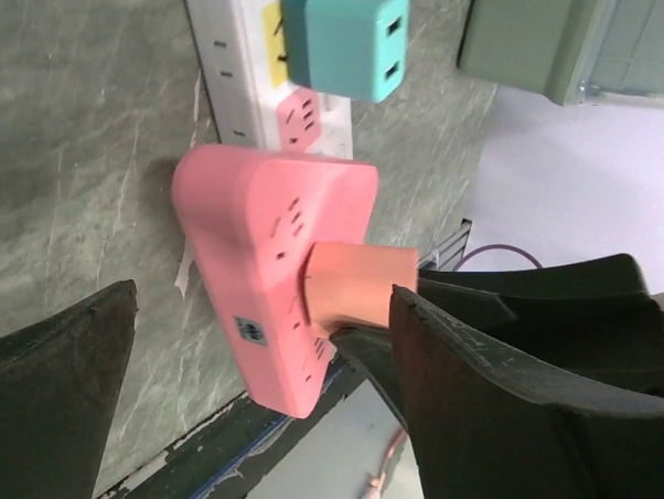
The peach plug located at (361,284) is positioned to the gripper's right.
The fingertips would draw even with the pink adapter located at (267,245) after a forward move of 0.020 metres.
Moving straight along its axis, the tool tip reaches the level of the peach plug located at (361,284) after 0.019 metres.
